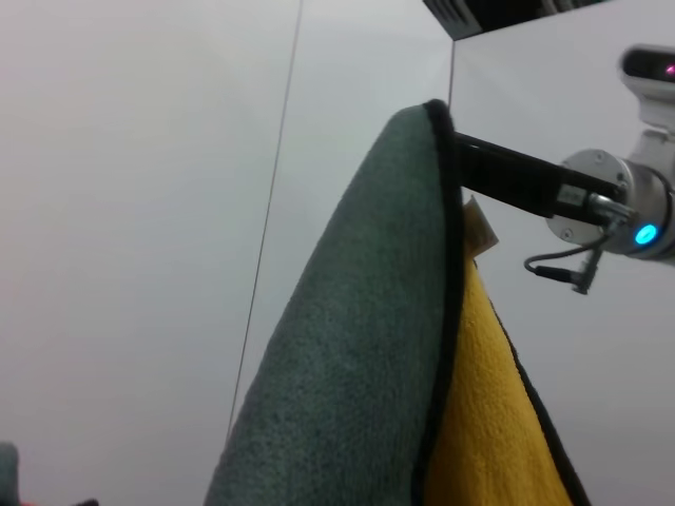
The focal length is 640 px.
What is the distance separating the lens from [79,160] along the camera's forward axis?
504 mm

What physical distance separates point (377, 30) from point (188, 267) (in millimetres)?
536

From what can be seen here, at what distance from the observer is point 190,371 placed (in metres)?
0.568

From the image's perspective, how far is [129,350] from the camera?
521 mm

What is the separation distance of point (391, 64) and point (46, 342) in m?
0.674

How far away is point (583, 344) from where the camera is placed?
850mm

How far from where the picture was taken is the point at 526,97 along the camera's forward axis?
1.007 meters

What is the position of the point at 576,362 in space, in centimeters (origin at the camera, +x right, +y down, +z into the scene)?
(32.2, 13.9, 84.8)

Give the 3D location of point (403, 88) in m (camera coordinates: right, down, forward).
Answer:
(0.110, -0.256, 0.978)

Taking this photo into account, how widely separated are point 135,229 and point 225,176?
0.407 feet

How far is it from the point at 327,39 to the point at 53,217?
1.564 ft

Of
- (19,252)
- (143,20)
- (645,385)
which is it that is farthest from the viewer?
(645,385)

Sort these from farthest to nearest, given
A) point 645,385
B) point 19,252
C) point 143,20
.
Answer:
point 645,385
point 143,20
point 19,252

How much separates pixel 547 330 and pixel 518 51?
1.525 ft

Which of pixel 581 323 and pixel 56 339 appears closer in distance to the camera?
pixel 56 339

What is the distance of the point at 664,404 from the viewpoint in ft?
2.570

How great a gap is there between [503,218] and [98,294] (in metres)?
0.637

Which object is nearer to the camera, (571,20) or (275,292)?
(275,292)

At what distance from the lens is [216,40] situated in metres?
0.659

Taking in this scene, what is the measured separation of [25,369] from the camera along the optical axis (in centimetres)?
45.2

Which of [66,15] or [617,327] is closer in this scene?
[66,15]

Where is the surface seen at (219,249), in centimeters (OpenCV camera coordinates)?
(-10.5, -0.7, 61.1)

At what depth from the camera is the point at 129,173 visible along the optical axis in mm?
540
